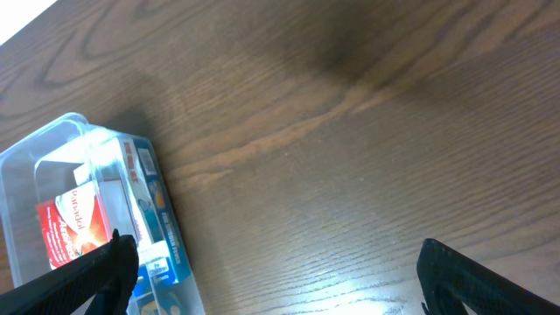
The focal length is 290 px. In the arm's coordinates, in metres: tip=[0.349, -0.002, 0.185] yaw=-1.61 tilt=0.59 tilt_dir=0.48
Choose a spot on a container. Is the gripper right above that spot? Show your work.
Container: at (76, 157)
Where the gripper would land: (340, 205)
Gap right in the picture ≈ -0.294 m
Gap up in the picture ≈ 0.050 m
Picture right, in the arm's axes = (cos(yaw), sin(yaw)) = (cos(-1.61), sin(-1.61)) = (-0.039, -0.999)
Picture up, in the arm's axes = (-sin(yaw), cos(yaw)) = (0.999, -0.039)
Move = gap right × picture right + gap up × picture up = -0.294 × (-0.039, -0.999) + 0.050 × (0.999, -0.039) = (0.061, 0.292) m
New position = tip + move = (0.349, -0.002) + (0.061, 0.292) = (0.410, 0.290) m
Length of the move = √(0.061² + 0.292²) = 0.298 m
Lined up (within 0.02 m)? 0.298 ≥ 0.02, so no
